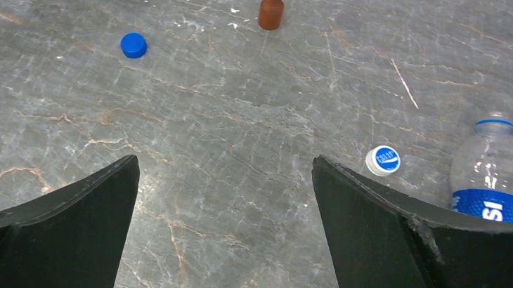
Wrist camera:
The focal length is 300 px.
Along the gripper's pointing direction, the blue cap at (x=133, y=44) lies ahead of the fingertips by 0.224 meters.
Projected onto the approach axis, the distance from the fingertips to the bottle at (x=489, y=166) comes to 0.066 meters.
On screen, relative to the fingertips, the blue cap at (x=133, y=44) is higher.
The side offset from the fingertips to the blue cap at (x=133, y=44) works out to 0.112 meters to the left.
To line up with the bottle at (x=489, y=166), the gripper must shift right.
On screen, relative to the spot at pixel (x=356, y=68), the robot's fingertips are lower.
